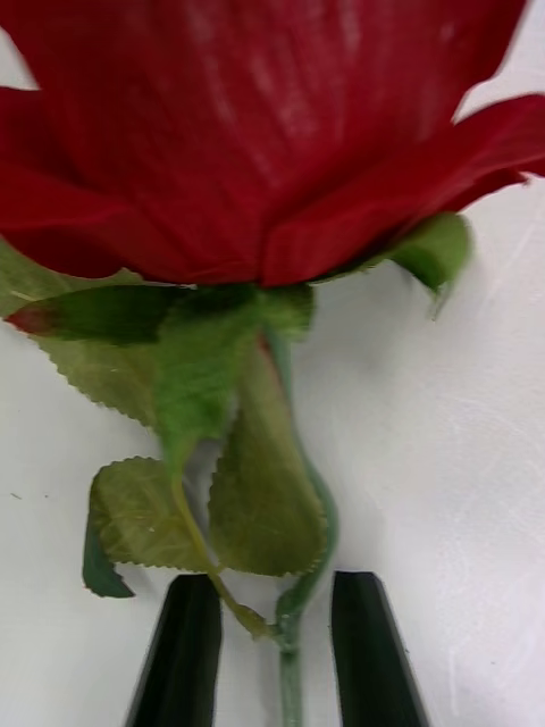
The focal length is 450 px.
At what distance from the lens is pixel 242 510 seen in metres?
0.099

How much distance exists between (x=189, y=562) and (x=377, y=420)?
2.15 inches

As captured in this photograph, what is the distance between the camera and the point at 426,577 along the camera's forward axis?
0.102m

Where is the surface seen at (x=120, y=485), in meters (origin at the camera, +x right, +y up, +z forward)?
(-0.034, -0.028, 0.103)

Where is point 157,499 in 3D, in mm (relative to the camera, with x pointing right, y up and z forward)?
(-25, -30, 101)

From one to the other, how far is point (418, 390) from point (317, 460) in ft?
0.091

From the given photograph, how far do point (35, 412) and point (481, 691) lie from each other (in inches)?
5.06

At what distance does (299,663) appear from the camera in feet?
0.366

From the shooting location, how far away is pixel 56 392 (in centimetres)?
11.3

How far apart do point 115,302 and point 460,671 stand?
115mm

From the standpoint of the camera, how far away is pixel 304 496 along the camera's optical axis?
0.096 meters

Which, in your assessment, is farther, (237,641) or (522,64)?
(237,641)

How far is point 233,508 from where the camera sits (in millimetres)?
100

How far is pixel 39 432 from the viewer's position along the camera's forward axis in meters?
0.116

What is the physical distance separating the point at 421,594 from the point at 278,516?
0.040 metres

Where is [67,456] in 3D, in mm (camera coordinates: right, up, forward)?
(-52, -24, 115)

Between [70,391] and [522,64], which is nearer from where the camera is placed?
[522,64]

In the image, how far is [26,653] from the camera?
0.420 feet

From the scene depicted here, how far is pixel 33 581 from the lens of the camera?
4.87 inches
